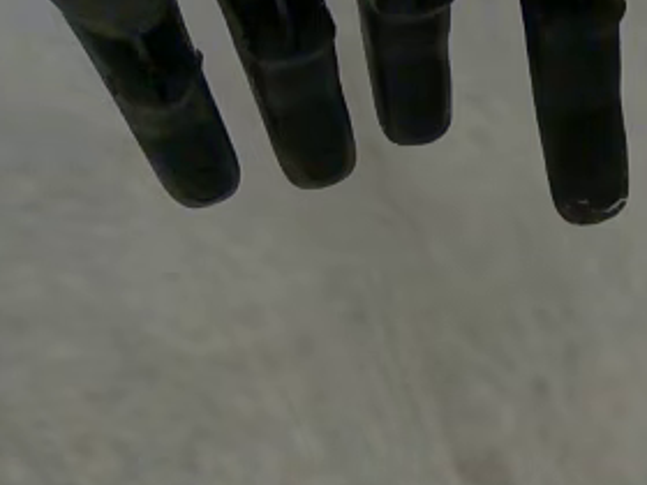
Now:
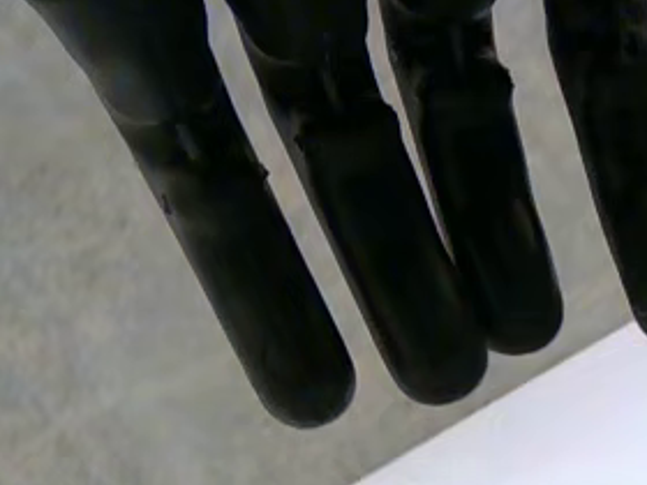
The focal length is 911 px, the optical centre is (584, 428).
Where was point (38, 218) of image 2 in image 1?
out of view
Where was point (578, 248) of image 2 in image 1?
out of view
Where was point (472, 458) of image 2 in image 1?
out of view
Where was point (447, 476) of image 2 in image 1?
out of view
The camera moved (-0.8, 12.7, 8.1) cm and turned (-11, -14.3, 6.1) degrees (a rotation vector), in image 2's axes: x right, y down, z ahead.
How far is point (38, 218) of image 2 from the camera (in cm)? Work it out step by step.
Same point in image 1: out of view, so can't triangulate
Estimated depth ≈ 54.6 cm
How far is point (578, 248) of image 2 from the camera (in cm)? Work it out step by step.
Same point in image 1: out of view, so can't triangulate
Estimated depth ≈ 63.8 cm
